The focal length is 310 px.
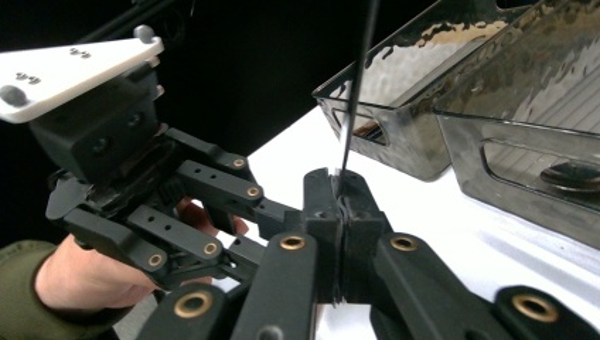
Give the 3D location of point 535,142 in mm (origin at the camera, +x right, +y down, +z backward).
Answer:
(115, -13, -149)

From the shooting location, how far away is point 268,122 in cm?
100.6

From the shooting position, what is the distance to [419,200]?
0.253 m

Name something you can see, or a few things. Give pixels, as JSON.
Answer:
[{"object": "thin steel blade", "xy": [357, 85]}]

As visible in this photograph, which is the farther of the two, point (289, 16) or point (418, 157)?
point (289, 16)

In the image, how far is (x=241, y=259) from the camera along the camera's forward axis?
127 mm

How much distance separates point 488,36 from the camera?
41.0cm

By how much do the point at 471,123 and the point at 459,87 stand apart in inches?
1.80

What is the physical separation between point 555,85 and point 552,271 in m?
0.169

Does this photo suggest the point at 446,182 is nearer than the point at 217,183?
No

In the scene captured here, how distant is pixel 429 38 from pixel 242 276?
0.392 metres

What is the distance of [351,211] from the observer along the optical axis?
82 millimetres

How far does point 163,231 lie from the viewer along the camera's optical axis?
135 millimetres

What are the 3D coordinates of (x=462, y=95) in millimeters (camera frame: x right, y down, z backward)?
(113, -52, -213)

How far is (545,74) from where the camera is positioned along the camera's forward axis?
9.53 inches

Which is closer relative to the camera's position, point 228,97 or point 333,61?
point 228,97

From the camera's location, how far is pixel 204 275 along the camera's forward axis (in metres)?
0.134

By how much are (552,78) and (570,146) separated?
155 mm
